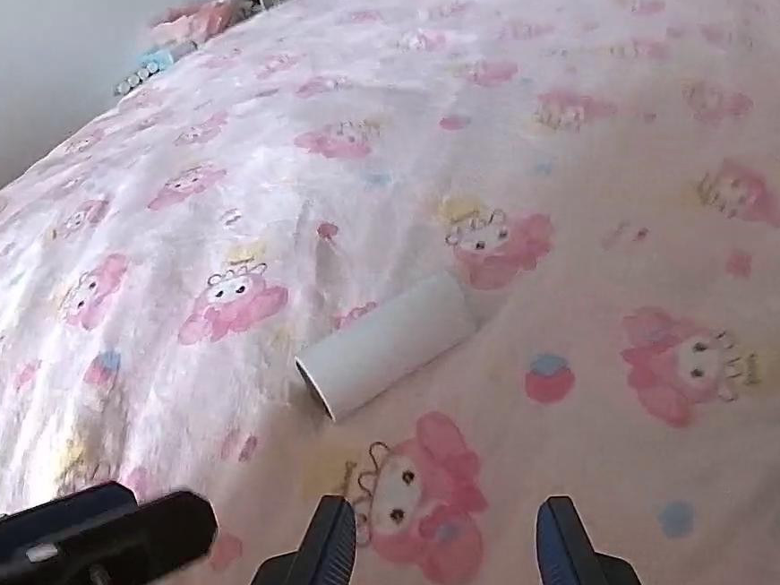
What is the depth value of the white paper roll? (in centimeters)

29.9 cm

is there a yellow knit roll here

no

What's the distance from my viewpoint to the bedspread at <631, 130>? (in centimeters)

46.1 cm

